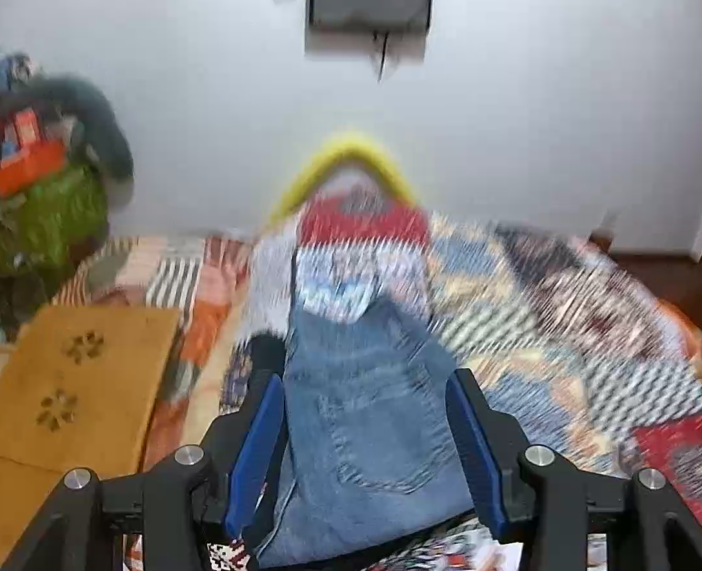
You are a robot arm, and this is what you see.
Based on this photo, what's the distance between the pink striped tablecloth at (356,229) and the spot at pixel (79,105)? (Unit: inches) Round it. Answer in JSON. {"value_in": null}
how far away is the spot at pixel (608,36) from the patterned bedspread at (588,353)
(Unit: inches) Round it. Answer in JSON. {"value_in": 58}
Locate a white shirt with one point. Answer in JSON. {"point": null}
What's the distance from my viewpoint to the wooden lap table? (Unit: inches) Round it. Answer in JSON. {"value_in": 18}
